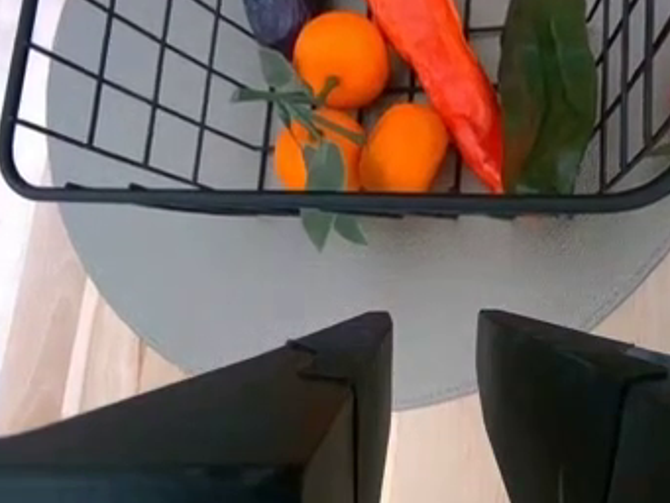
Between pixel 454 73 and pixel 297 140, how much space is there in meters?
0.07

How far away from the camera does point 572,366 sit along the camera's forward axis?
0.07m

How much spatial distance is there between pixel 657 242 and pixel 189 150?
0.755 ft

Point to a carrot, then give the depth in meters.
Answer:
(431, 42), 0.255 meters

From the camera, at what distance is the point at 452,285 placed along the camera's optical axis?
0.940 ft

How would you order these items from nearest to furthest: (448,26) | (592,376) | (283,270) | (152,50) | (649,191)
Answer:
(592,376) → (649,191) → (448,26) → (283,270) → (152,50)

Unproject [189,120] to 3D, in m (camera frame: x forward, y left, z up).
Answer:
(0.323, 0.073, 0.066)

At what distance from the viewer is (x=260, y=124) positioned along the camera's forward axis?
0.32m

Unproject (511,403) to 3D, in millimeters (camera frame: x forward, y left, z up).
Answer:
(90, -25, -22)

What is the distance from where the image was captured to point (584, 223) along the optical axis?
0.27 meters

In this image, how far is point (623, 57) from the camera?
256 millimetres

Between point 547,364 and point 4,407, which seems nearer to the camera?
point 547,364

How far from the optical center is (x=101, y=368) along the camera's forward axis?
13.13 inches

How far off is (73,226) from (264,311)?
12.7 cm

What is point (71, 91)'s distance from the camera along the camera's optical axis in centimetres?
37.9

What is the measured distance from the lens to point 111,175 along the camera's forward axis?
35.8 cm

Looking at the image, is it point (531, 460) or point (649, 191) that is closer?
point (531, 460)

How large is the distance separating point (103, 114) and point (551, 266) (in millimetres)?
258
